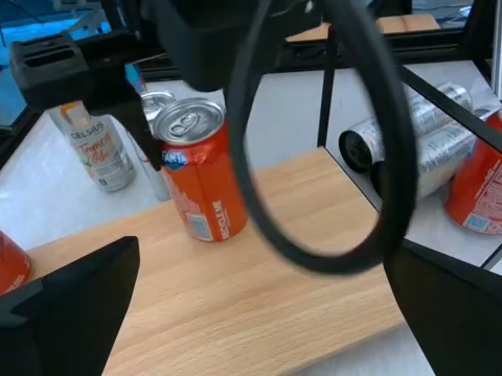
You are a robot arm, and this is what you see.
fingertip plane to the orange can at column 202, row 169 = 14 centimeters
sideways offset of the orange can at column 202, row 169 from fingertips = left: 3 centimeters
